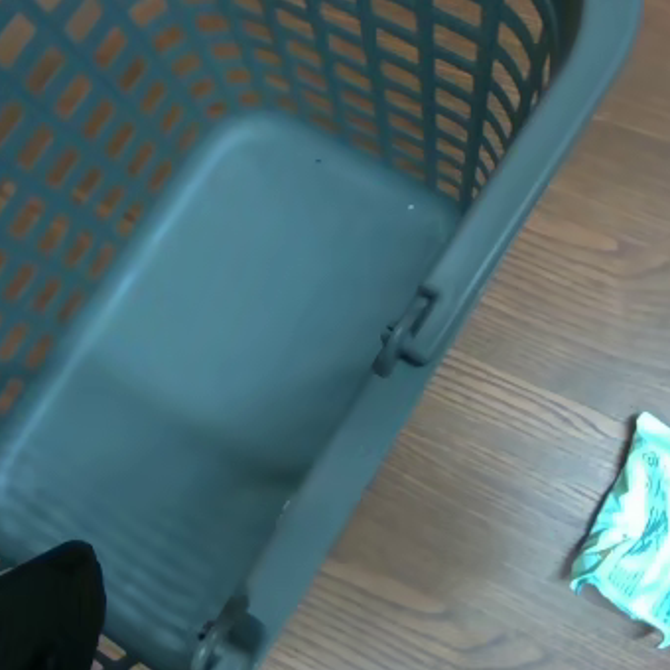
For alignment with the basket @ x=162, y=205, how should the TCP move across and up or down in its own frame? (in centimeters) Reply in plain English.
It's 19.4 cm to the left and 3.6 cm down.

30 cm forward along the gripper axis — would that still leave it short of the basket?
Yes

